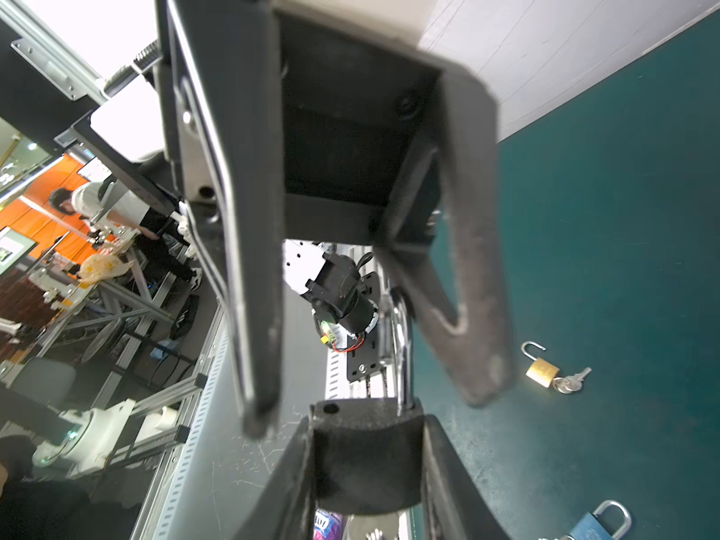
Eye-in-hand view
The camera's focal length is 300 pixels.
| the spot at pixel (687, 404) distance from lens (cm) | 26.3 |
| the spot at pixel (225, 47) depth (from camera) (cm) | 6.2 |
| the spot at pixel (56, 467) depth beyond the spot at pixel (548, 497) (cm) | 50.6 |
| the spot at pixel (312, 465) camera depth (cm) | 8.2 |
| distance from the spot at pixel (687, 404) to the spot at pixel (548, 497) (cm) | 14.6 |
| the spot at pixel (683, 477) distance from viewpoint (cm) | 24.3 |
